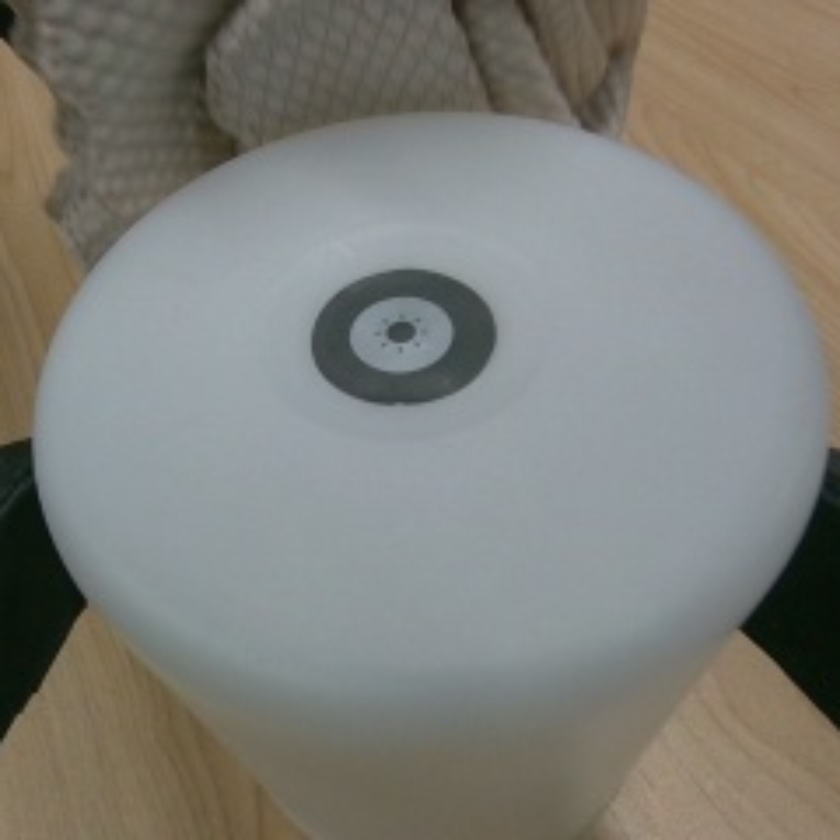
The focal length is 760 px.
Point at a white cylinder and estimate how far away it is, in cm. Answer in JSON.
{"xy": [428, 530], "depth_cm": 5.5}
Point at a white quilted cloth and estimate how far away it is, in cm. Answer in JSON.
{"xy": [187, 78], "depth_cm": 11.0}
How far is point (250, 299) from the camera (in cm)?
7.1
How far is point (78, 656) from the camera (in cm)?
19.2
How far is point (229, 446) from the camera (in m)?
0.062
